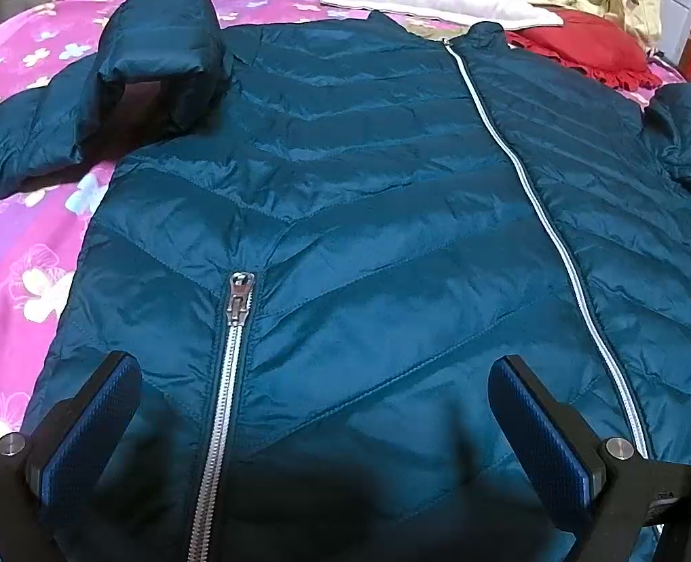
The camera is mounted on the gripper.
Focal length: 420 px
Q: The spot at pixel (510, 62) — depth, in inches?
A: Roughly 16.4 in.
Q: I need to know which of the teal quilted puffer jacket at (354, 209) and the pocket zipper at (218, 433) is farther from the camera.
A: The teal quilted puffer jacket.
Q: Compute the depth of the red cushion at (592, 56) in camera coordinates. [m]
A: Roughly 0.562 m.
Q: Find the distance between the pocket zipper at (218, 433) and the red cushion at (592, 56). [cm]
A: Roughly 77.6 cm.
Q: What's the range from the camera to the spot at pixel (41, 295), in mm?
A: Roughly 181 mm.
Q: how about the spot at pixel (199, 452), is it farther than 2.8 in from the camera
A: Yes.
